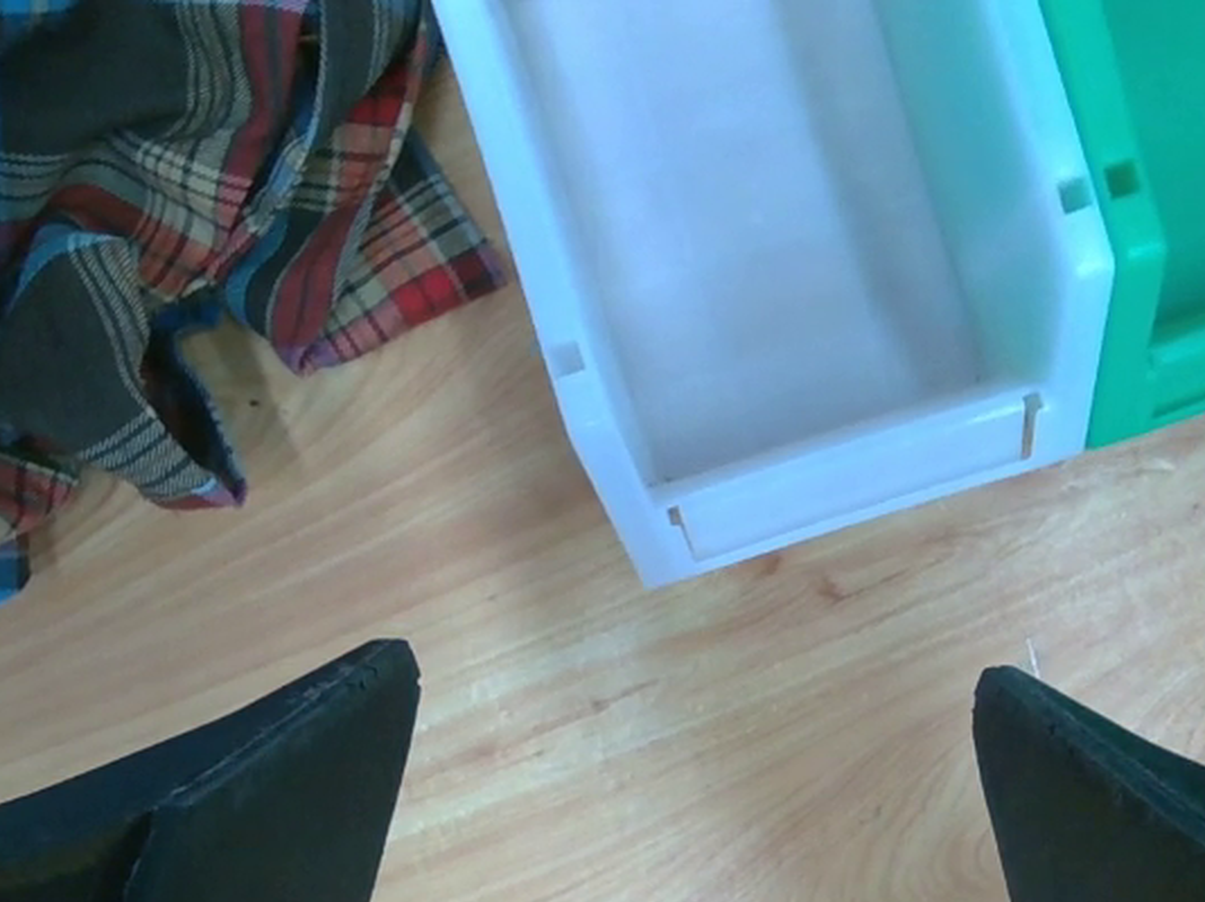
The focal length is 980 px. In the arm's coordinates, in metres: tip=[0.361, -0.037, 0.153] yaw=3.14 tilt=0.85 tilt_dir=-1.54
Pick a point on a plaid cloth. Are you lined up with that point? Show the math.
Plaid cloth: at (37, 179)
Where the gripper would land if it went straight down: (713, 602)
Gap right in the image ≈ -0.166 m
Gap up in the image ≈ 0.104 m
Image right, in the arm's axes = (cos(yaw), sin(yaw)) = (cos(3.14), sin(3.14)) = (-1.000, 0.002)
Image up, in the arm's axes = (-sin(yaw), cos(yaw)) = (-0.002, -1.000)
Move = gap right × image right + gap up × image up = -0.166 × (-1.000, 0.002) + 0.104 × (-0.002, -1.000) = (0.166, -0.104) m
New position = tip + move = (0.361, -0.037) + (0.166, -0.104) = (0.527, -0.141) m
Distance to move = √(0.166² + (-0.104)²) = 0.196 m
Lined up (within 0.02 m)? 0.196 ≥ 0.02, so no
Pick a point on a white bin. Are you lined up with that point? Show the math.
White bin: at (788, 167)
Where the gripper would land if it went straight down: (713, 602)
Gap right in the image ≈ 0.019 m
Gap up in the image ≈ 0.125 m
Image right, in the arm's axes = (cos(yaw), sin(yaw)) = (cos(3.14), sin(3.14)) = (-1.000, 0.002)
Image up, in the arm's axes = (-sin(yaw), cos(yaw)) = (-0.002, -1.000)
Move = gap right × image right + gap up × image up = 0.019 × (-1.000, 0.002) + 0.125 × (-0.002, -1.000) = (-0.019, -0.125) m
New position = tip + move = (0.361, -0.037) + (-0.019, -0.125) = (0.342, -0.162) m
Distance to move = √((-0.019)² + (-0.125)²) = 0.126 m
Lined up (within 0.02 m)? 0.126 ≥ 0.02, so no
